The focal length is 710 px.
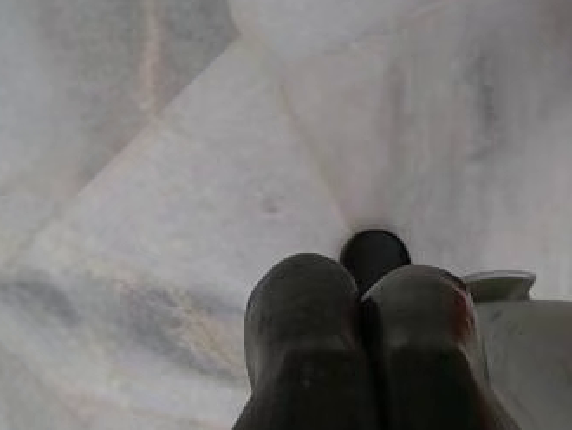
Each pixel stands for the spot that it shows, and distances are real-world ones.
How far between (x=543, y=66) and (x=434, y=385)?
0.635 m

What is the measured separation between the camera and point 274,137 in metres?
0.647

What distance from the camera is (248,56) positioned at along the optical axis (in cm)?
65.2

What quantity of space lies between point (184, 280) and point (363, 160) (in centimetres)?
19.6

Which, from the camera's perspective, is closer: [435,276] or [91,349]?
[435,276]

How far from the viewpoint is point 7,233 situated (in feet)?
2.155

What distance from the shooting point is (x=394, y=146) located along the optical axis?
0.643 meters

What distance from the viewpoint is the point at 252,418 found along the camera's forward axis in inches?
2.70

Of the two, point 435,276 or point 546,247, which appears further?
point 546,247

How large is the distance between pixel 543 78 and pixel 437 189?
0.138m

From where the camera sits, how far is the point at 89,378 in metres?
0.649

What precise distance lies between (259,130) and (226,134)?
1.18 inches

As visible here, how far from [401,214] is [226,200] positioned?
6.27 inches

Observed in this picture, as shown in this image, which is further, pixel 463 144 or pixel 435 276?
pixel 463 144

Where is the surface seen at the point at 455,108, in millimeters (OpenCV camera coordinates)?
(153, -95, 643)

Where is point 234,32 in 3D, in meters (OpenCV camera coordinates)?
(-0.045, -0.163, 0.653)

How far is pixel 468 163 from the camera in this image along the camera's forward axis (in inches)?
25.20

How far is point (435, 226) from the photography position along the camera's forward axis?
639 mm

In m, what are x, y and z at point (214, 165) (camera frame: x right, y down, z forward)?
(-0.065, -0.043, 0.649)

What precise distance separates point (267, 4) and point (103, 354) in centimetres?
35.3

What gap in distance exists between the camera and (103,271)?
651 mm
